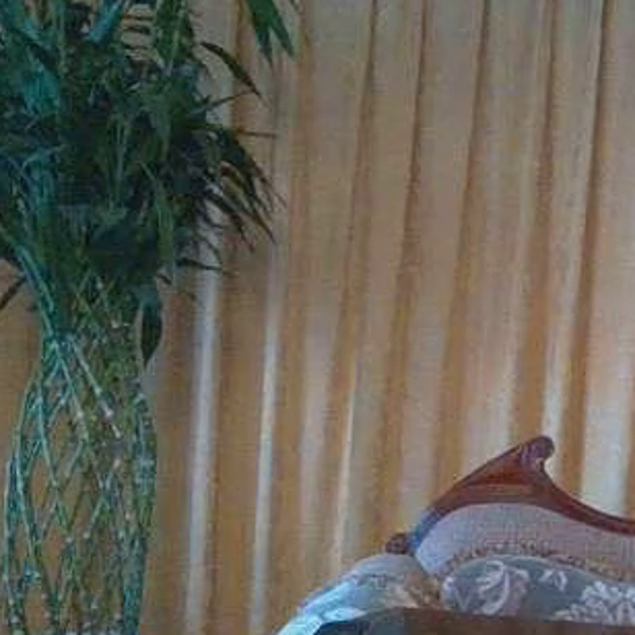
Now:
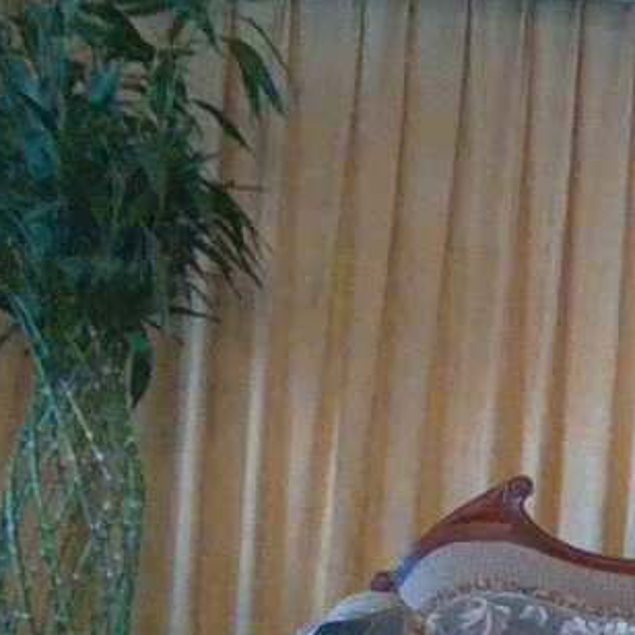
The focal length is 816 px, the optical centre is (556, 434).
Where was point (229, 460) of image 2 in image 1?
[245, 419]
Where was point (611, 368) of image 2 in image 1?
out of view
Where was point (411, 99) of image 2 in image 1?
[429, 44]
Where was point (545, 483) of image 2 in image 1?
[567, 443]
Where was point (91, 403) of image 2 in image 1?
[100, 358]
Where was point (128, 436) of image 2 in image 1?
[139, 392]
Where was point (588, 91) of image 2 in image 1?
[615, 34]
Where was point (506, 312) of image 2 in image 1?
[527, 267]
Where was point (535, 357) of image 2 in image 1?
[557, 314]
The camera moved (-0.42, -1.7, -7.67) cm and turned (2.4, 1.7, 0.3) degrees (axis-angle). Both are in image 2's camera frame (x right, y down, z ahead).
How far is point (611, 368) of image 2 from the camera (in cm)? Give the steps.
Match in image 1: out of view, so can't triangulate
Estimated depth ≈ 254.3 cm
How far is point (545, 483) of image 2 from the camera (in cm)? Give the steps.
Match in image 1: (567, 443)
Lens distortion: small
With the camera's turn undone = (567, 443) rotated by (-2.4, -1.7, -0.3) degrees = (543, 477)
Parallax in y = 477 - 483 = -6 px, too small to triangulate
Estimated depth ≈ 254.7 cm
